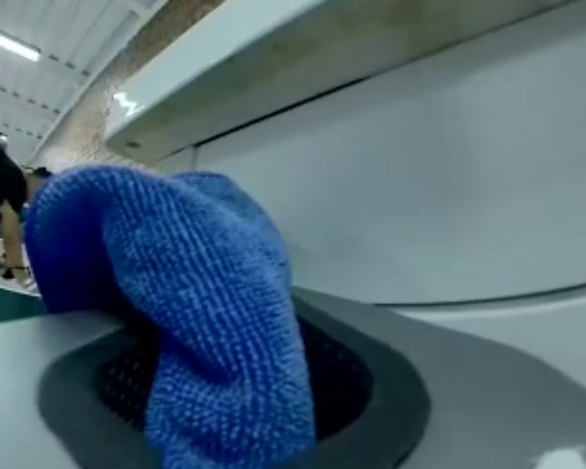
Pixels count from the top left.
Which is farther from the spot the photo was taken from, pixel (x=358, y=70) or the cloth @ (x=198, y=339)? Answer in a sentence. Ranking pixel (x=358, y=70) and the cloth @ (x=198, y=339) by depth, the farther comes out as pixel (x=358, y=70).
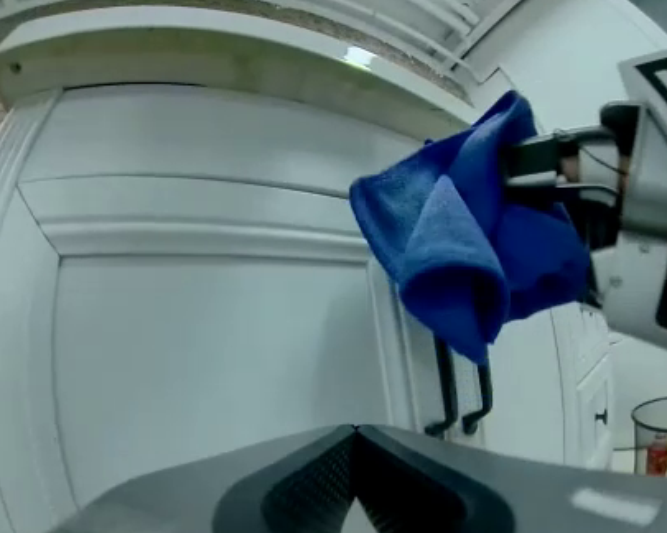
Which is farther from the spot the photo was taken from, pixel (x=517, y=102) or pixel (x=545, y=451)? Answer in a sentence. Ranking pixel (x=517, y=102) and pixel (x=545, y=451) by depth, the farther comes out as pixel (x=545, y=451).
